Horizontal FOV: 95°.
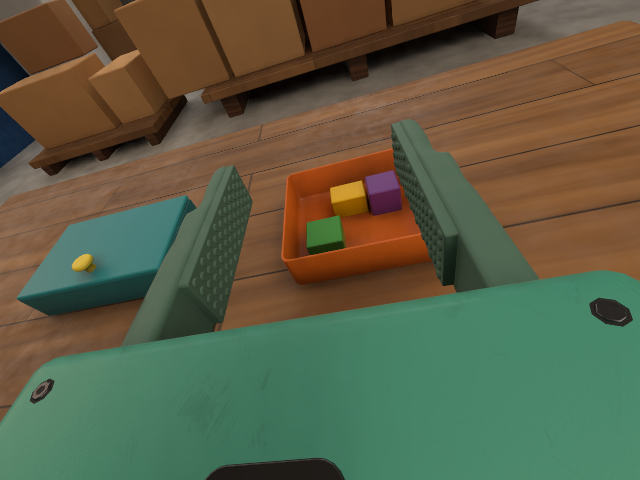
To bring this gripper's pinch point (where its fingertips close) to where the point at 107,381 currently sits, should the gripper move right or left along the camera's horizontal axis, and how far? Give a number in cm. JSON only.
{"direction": "left", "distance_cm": 3.6}

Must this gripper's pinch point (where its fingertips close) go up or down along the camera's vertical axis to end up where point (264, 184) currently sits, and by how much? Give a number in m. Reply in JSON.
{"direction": "up", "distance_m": 0.058}

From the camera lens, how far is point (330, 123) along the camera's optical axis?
1.945 ft

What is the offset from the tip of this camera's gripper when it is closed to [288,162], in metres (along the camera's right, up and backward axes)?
(-0.055, 0.103, -0.395)

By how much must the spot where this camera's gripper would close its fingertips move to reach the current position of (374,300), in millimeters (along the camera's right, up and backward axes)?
(60, -102, -167)

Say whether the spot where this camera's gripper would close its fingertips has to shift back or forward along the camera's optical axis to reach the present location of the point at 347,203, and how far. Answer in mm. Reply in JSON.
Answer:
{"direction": "forward", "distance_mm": 237}

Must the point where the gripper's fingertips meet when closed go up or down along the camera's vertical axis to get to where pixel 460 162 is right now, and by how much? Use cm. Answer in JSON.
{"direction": "up", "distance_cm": 7.1}

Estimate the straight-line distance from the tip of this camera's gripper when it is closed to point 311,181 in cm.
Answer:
28.8

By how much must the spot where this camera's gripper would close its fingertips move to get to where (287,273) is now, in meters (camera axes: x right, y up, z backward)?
(-0.038, -0.080, -0.222)

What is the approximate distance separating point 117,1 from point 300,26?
385.4 centimetres

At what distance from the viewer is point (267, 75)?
8.449 ft

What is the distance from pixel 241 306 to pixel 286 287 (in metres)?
0.06

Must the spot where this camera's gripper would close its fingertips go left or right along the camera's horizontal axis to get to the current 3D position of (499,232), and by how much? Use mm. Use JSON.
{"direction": "right", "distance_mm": 44}

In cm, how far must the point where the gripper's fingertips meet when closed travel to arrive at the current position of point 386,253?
18.6

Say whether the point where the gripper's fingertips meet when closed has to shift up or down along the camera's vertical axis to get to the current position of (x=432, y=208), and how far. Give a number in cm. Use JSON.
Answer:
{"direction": "down", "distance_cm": 3.0}

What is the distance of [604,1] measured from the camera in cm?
245.7

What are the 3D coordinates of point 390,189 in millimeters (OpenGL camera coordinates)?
(85, 61, -353)

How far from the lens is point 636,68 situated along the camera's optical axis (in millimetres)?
450

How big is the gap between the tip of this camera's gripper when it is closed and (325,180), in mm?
288

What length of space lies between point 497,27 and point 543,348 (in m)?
3.35
